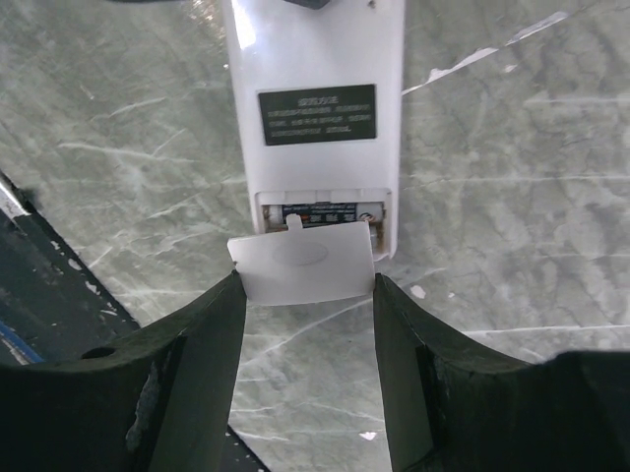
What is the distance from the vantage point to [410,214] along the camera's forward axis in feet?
0.521

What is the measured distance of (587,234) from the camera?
159mm

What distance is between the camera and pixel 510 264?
0.168 m

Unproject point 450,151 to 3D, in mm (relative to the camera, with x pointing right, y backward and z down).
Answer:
(48, -146, -31)

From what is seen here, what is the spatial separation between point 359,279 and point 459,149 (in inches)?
2.41

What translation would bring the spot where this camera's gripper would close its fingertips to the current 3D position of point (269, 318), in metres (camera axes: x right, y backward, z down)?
(-0.020, -0.039, 0.022)

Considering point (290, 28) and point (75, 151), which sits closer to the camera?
point (290, 28)

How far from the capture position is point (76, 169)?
15.6 centimetres

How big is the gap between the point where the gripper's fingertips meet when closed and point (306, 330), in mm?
51

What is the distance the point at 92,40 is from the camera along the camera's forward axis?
0.133 meters

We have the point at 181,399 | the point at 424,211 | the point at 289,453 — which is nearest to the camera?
the point at 181,399

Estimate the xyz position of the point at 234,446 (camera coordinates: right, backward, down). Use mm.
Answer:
(-54, -238, 132)

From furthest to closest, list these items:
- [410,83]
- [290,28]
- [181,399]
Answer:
[410,83]
[290,28]
[181,399]

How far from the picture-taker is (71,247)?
17.4 cm

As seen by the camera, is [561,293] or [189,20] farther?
[561,293]

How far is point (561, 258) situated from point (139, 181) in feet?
0.591

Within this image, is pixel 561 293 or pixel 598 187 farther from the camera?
pixel 561 293

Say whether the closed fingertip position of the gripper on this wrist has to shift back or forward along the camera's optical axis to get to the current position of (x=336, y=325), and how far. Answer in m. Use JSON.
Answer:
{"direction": "forward", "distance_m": 0.039}

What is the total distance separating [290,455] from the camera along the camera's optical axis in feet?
0.790

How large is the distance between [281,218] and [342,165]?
0.030 meters

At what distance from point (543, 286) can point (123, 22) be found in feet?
0.645

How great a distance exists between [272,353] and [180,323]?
0.113 meters

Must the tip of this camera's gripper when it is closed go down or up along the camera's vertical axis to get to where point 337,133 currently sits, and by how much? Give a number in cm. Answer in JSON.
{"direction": "up", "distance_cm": 5.1}

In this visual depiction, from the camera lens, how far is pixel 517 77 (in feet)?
0.433

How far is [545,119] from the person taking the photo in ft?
0.453

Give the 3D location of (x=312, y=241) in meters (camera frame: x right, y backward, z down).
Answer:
(-0.003, -0.140, 0.003)

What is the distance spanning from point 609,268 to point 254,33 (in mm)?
171
